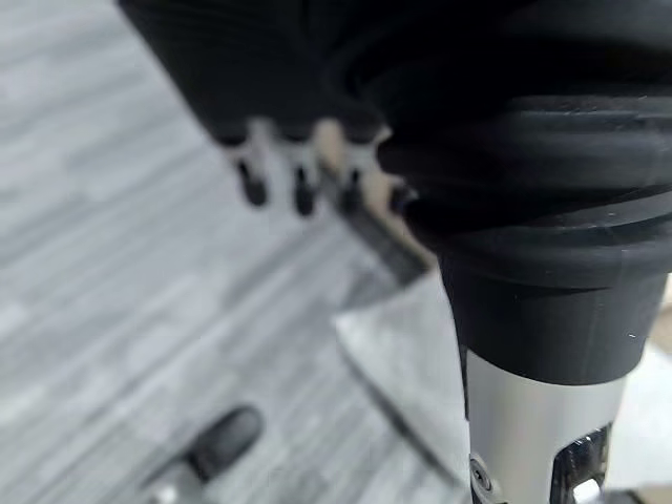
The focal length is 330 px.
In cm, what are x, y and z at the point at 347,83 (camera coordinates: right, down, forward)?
(0.1, -3.8, 6.6)

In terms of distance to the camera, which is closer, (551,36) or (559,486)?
(551,36)

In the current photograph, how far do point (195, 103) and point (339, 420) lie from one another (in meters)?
0.642

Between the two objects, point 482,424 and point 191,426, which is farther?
point 191,426

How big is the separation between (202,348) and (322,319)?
241 millimetres

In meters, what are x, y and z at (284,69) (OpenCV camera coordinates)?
(-0.013, -0.044, 0.072)

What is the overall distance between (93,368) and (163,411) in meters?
0.143

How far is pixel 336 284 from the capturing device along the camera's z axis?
0.742m

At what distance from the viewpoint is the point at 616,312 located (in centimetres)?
6.8

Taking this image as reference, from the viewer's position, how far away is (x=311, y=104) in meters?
0.084

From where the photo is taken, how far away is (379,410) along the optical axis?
0.654 meters

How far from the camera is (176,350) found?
0.614 m

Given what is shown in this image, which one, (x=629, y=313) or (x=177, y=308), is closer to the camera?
(x=629, y=313)

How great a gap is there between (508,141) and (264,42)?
0.162 ft

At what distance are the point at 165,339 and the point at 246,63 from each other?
65.4 centimetres

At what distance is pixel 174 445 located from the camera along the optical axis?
553 mm

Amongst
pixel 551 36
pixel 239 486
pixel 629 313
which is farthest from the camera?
pixel 239 486

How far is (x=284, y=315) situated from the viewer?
2.251 ft

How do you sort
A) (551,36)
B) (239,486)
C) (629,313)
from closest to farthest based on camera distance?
(551,36) → (629,313) → (239,486)

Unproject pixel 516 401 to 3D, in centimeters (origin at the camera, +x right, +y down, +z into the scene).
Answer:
(4.3, 3.3, 8.3)

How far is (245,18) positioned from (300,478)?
66.7cm

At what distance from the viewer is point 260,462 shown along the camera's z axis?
57.6 cm

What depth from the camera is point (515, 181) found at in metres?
0.057
